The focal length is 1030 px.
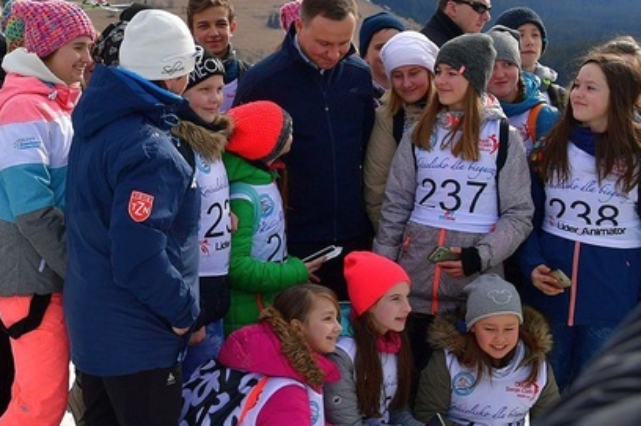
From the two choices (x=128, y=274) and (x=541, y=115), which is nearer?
(x=128, y=274)

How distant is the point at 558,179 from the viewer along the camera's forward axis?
4.29 meters

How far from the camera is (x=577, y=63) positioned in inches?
181

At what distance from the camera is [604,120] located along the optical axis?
427 cm

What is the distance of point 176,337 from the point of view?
10.8 feet

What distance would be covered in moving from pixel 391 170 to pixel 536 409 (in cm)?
108

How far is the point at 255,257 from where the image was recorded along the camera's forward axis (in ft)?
12.7

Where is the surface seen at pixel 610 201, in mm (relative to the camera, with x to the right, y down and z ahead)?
(1147, -45, 4251)

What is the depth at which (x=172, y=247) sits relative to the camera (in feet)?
10.5

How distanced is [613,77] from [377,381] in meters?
1.55

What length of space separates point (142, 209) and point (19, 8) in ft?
4.14

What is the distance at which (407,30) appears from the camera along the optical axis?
4639 millimetres

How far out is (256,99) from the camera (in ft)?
13.9

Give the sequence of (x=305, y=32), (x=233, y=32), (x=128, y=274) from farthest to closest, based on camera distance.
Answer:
(x=233, y=32) → (x=305, y=32) → (x=128, y=274)

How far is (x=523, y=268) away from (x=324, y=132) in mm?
998

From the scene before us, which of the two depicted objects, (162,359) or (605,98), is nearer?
(162,359)

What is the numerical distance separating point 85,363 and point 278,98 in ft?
4.74

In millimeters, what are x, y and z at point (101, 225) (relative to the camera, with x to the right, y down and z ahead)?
(-684, 40, 3182)

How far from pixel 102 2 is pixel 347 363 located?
323 inches

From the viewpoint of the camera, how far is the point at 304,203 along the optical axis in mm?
4219

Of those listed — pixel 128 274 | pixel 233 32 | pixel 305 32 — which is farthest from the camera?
pixel 233 32

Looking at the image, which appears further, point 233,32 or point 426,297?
point 233,32

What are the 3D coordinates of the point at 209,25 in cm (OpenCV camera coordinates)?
(-53, -90, 492)
